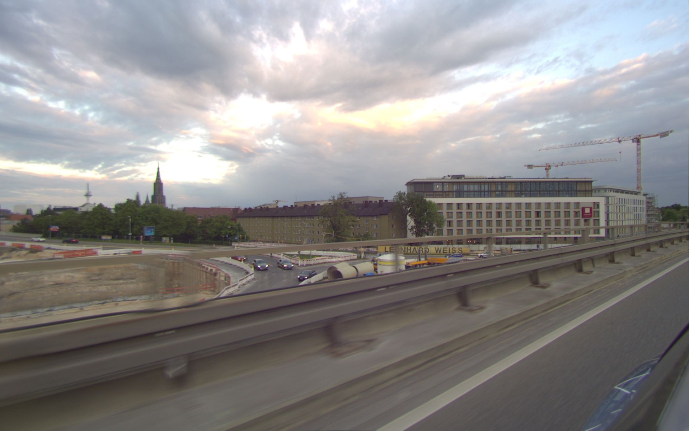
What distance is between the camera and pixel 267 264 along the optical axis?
69.6m

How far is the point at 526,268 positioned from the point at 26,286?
83519 mm

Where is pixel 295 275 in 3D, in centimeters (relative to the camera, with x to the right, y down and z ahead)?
(-741, 1028, 5929)

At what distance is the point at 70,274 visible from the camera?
68.5 metres

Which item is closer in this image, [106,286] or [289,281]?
[289,281]

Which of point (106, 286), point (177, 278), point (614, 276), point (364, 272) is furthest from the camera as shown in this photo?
point (177, 278)

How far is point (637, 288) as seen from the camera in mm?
7176

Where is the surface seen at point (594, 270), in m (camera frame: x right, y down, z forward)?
(5.77, 1.29, 8.07)

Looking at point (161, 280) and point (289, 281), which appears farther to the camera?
point (161, 280)

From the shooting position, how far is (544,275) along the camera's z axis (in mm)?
6964

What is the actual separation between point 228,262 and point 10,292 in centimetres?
3588

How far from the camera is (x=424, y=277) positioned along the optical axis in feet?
190

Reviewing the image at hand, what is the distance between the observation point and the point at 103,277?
71133mm

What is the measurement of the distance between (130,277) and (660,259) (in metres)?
83.0

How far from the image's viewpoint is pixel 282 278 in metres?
56.9

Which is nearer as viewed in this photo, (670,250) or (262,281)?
(670,250)

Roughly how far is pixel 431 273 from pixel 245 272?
3193 cm

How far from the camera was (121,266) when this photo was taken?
74.1 m

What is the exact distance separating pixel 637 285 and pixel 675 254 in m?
7.66

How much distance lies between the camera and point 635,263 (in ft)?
31.0

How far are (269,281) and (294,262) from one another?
58.4ft

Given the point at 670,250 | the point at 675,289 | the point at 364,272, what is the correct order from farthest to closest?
1. the point at 364,272
2. the point at 670,250
3. the point at 675,289

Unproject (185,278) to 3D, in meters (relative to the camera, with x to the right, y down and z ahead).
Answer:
(-31.92, 13.44, 73.61)
